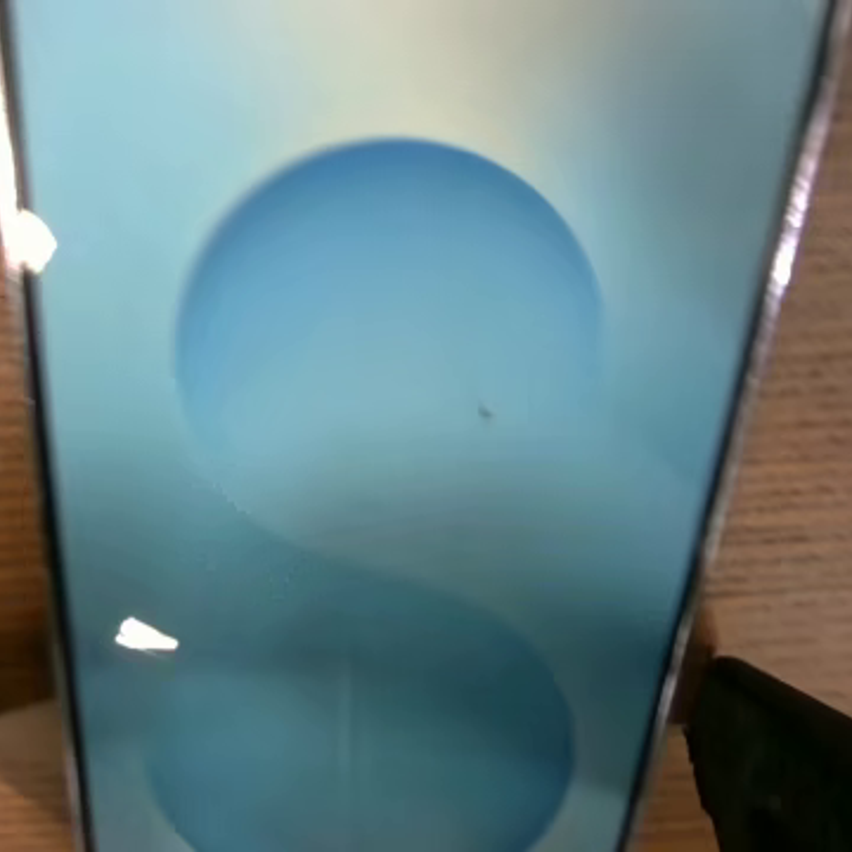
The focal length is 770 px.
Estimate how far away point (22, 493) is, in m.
0.088
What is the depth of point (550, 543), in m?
0.086
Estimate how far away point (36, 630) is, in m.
0.095
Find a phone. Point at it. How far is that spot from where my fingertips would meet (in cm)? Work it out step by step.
Where the fingertips would meet: at (320, 700), depth ≈ 9.5 cm
Phone: at (424, 214), depth ≈ 7.3 cm
Forward = object depth - fingertip depth = 7.3 - 9.5 = -2.2 cm
Right of the fingertips ≈ 1.0 cm
Down from the fingertips ≈ -5.4 cm
Distance = √(forward² + right² + down²) = √((-2.2)² + 1.0² + (-5.4)²) = 5.9 cm
